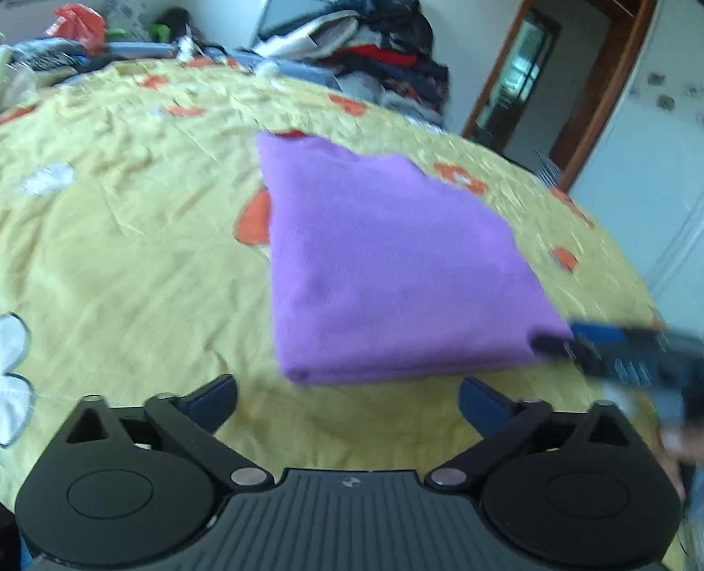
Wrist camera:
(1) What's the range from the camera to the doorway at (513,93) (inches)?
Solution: 132.2 in
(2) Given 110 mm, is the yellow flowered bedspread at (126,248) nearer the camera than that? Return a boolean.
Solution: false
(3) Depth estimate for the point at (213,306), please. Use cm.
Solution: 19.2 cm
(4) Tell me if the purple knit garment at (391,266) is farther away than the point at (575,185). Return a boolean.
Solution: false
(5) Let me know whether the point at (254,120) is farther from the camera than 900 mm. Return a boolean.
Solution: false
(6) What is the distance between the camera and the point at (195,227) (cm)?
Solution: 23.6 cm
